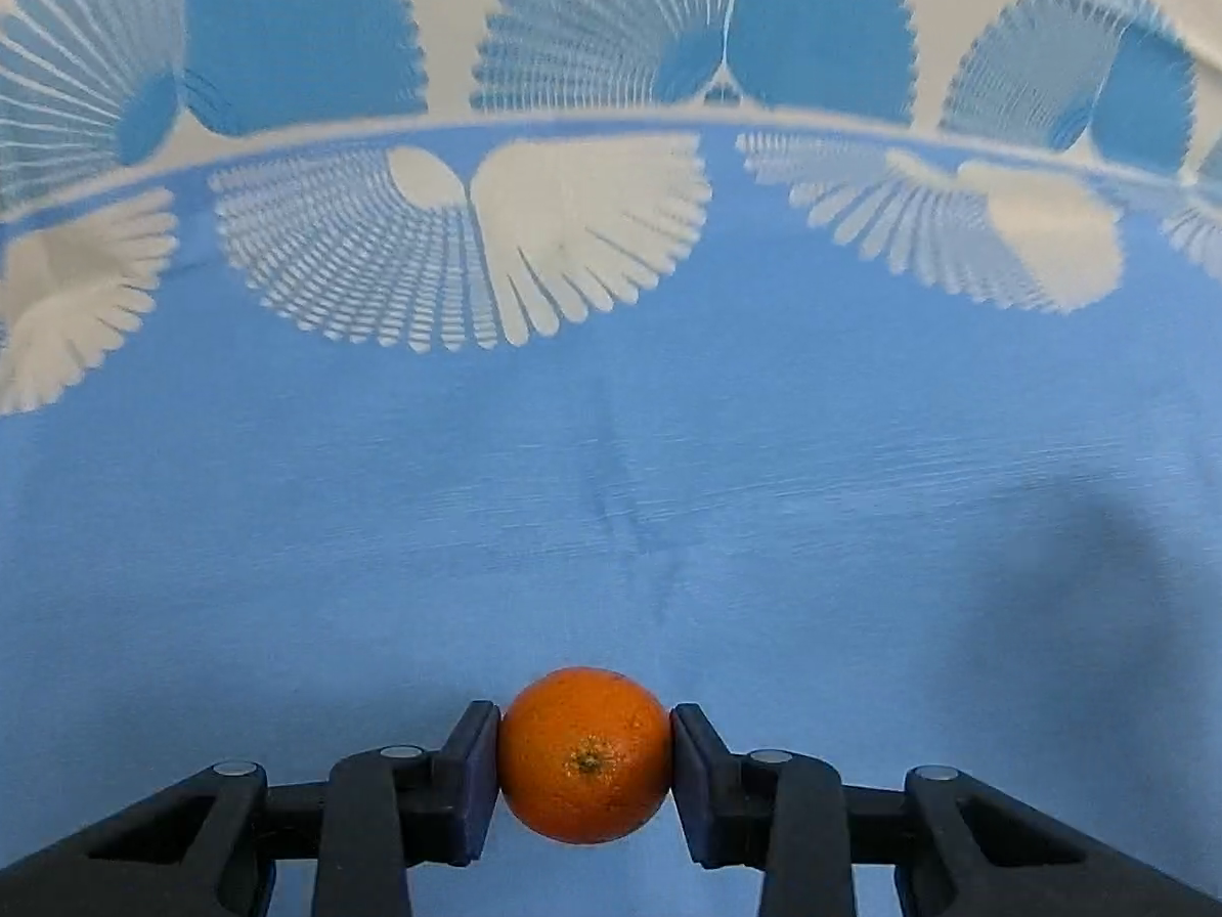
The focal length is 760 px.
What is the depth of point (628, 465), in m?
0.303
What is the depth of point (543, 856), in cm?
22.7
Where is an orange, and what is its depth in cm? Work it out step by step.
Pixel: (580, 737)
Edges: (584, 667), (584, 843)
Apparent size = 843 - 667 = 176 px
True size ≈ 3.3 cm
Distance from the camera = focal length · true size / apparent size = 760 · 3.3 / 176 = 14.2 cm
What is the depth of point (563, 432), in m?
0.311
